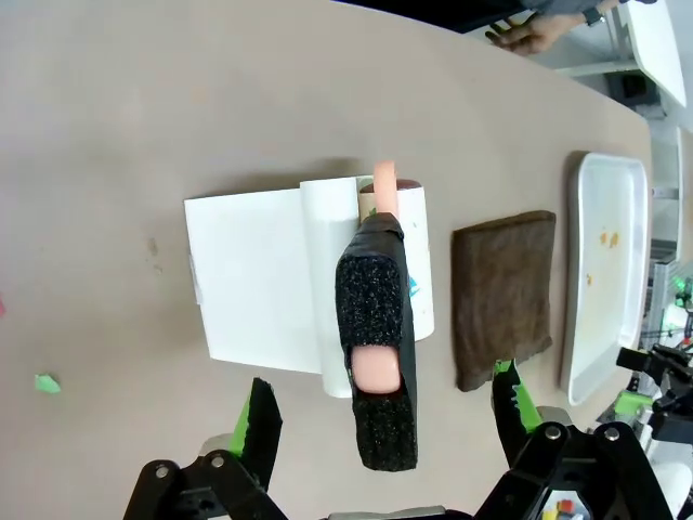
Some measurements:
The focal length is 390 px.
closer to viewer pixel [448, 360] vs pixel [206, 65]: pixel [206, 65]
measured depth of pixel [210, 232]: 8.5 in
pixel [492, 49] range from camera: 13.3 in
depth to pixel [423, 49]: 11.5 in
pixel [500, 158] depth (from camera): 14.4 in
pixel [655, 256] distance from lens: 65.4 in
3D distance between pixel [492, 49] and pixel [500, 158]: 4.6 in
